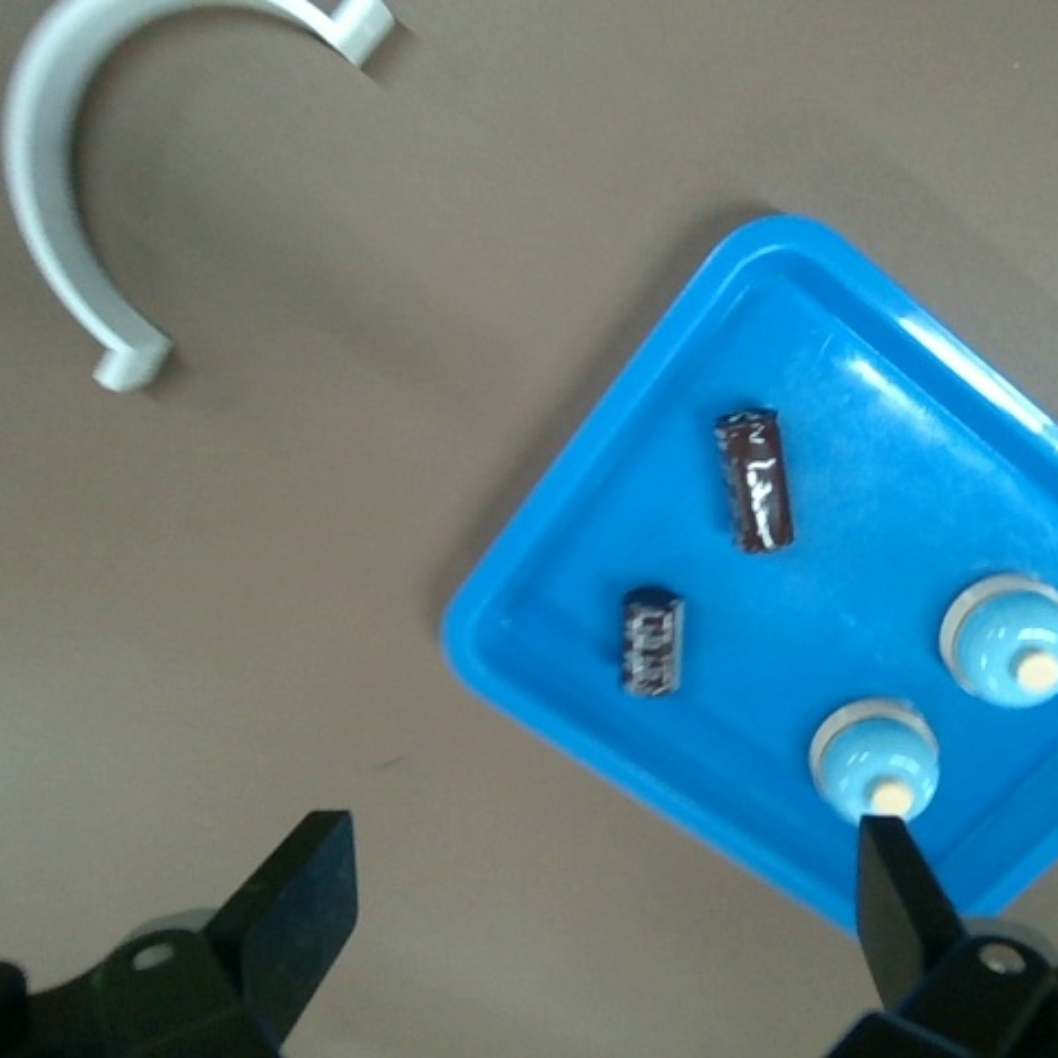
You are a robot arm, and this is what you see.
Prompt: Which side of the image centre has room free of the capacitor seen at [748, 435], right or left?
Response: Left

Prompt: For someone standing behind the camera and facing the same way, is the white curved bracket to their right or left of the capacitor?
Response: Left

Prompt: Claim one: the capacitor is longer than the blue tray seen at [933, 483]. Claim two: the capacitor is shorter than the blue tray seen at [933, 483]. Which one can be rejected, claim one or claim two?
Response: Claim one

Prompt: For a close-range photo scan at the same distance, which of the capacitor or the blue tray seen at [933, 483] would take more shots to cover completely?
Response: The blue tray

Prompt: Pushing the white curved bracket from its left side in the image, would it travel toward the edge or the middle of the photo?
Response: The middle

